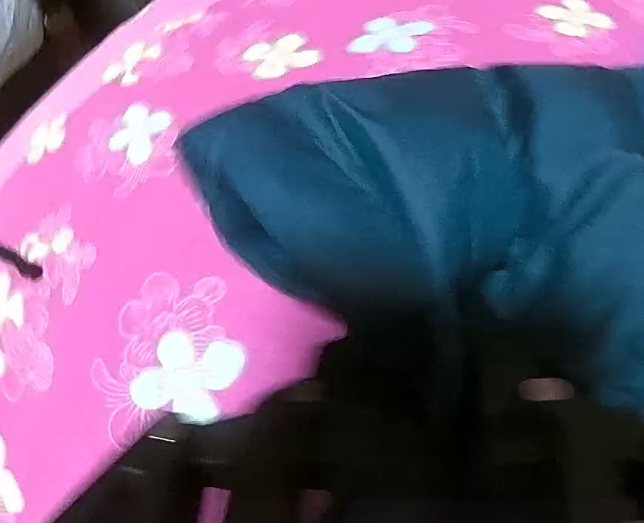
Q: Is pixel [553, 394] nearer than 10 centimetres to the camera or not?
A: Yes
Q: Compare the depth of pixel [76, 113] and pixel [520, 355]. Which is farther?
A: Pixel [76, 113], it's more distant.
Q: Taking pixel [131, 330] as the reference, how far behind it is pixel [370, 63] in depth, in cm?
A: It's 3.9 centimetres farther away.
